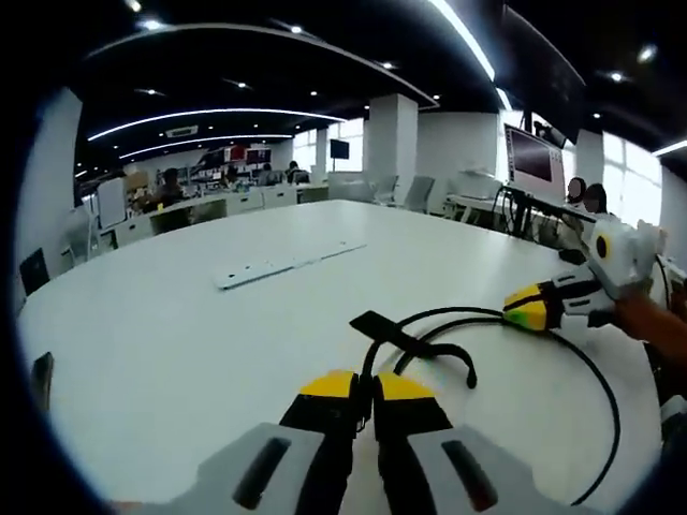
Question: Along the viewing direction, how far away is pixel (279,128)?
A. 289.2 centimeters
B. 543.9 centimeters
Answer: B. 543.9 centimeters

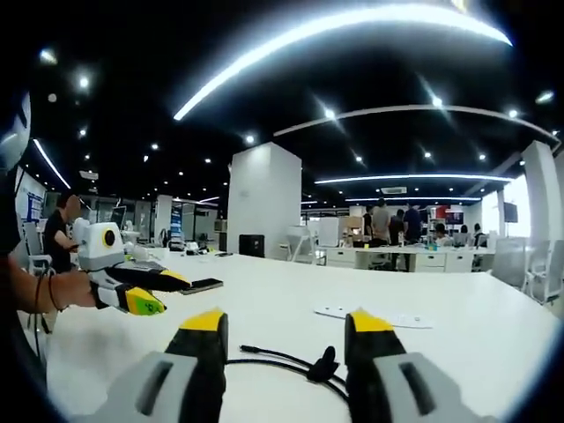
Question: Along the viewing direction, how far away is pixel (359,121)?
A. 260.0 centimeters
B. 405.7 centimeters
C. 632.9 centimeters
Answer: A. 260.0 centimeters

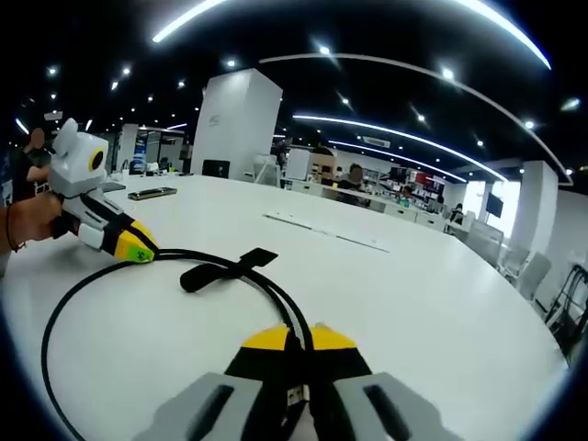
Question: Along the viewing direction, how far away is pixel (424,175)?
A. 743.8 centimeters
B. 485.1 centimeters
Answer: B. 485.1 centimeters

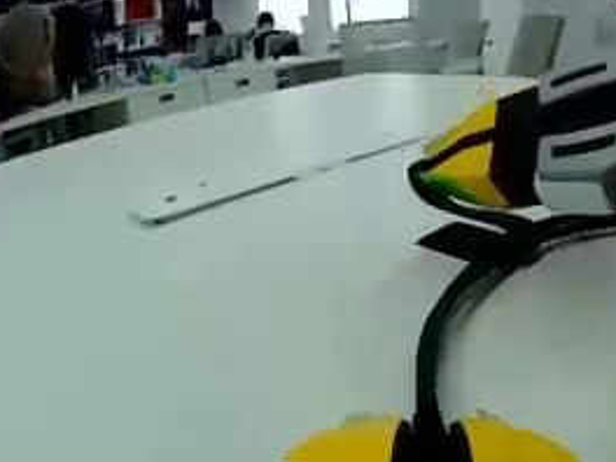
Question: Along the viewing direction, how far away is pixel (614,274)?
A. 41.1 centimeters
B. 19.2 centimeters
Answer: B. 19.2 centimeters

